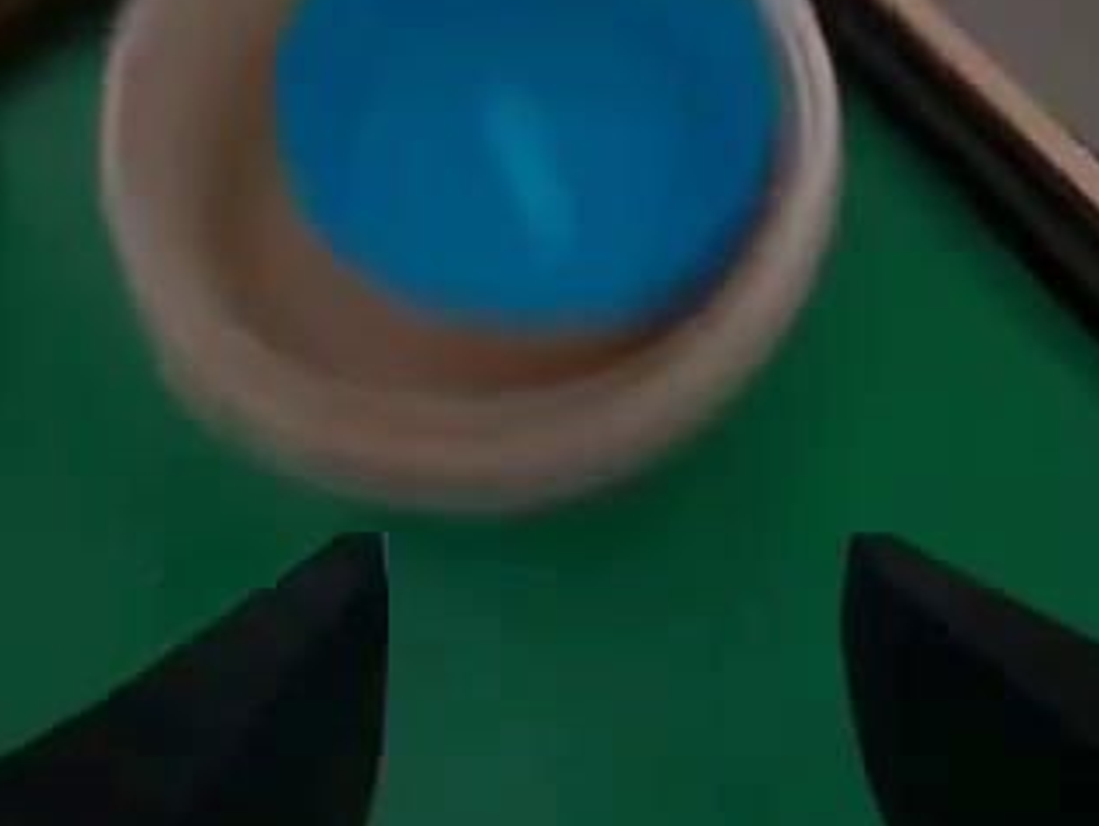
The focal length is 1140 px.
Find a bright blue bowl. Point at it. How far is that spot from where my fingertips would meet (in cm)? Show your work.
Where the fingertips would meet: pixel (616, 577), depth ≈ 10.9 cm
Bright blue bowl: pixel (526, 68), depth ≈ 30.8 cm
Forward = object depth − fingertip depth = 30.8 − 10.9 = 19.9 cm
Right of the fingertips ≈ -0.5 cm
Down from the fingertips ≈ -10.4 cm
Straight-line distance = √(forward² + right² + down²) = √(19.9² + (-0.5)² + (-10.4)²) = 22.5 cm
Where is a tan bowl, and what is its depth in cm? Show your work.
Pixel: (435, 414)
Opposite edges: (103, 162), (838, 162)
Apparent span = 838 − 103 = 735 px
Physical span ≈ 18.1 cm
Depth = focal length × physical span / apparent span = 1140 × 18.1 / 735 = 28.1 cm
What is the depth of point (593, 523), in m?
0.347
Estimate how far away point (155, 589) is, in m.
0.363
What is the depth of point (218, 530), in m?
0.367
